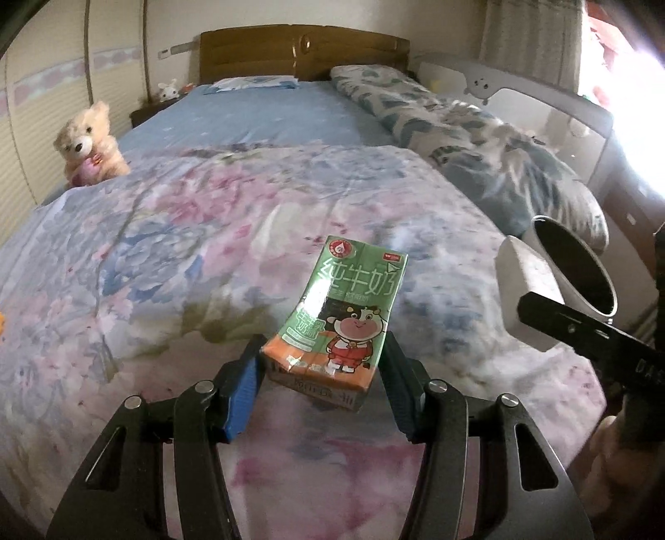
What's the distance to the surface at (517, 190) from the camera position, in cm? 35.0 cm
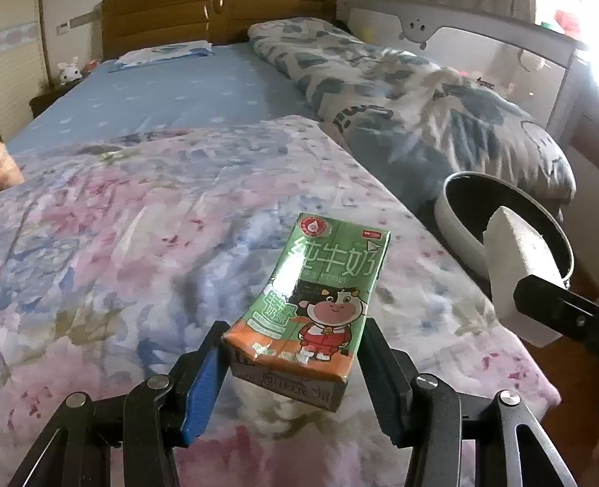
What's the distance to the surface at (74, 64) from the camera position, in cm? 135.0 cm
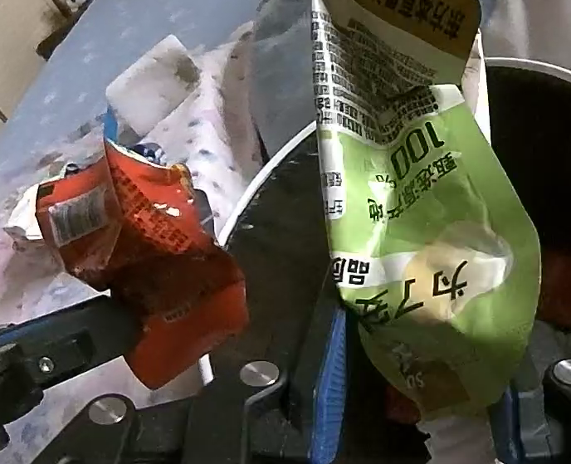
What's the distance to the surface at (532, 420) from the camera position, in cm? 7.0 cm
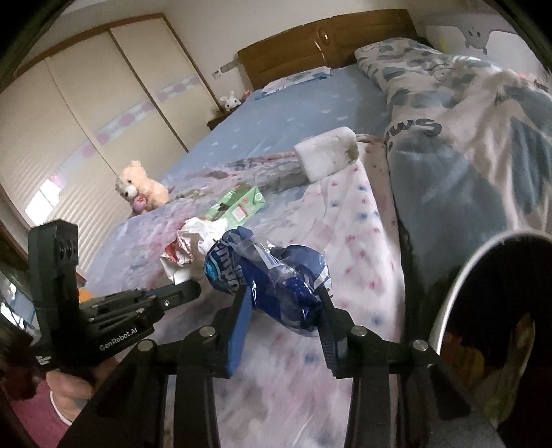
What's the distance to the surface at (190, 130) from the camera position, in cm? 188.6 cm
